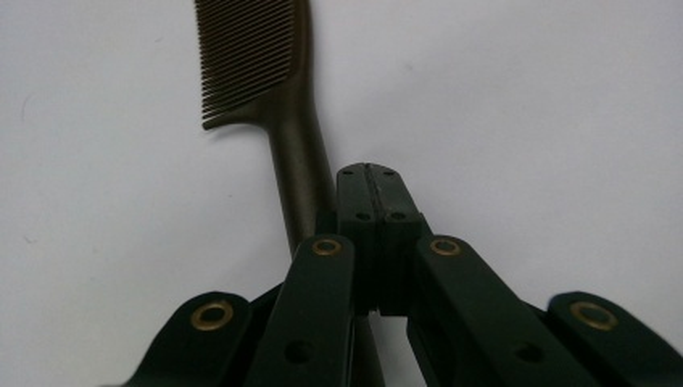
When you look at this photo, can you tell me which of the two, the surface at (274,253) or the surface at (350,236), is positioned farther away from the camera that took it?

The surface at (274,253).

Let me check the distance from the surface at (177,124) to the comb at (276,97). Answer in inches.

About 1.8 in.

What's the distance from my viewpoint to the comb at (276,97) in inches?

About 5.1 in.

The surface at (624,92) — depth in inches?

About 4.7 in.

Tell me how far into the scene the surface at (583,83) sits, measured from the camera. Answer in inches.

About 4.8 in.

What's the 3D distance the surface at (60,39) to the surface at (580,260) in inches?

About 9.4 in.

For the log: distance between the surface at (274,253) and the surface at (350,236) in inches?

About 2.0 in.

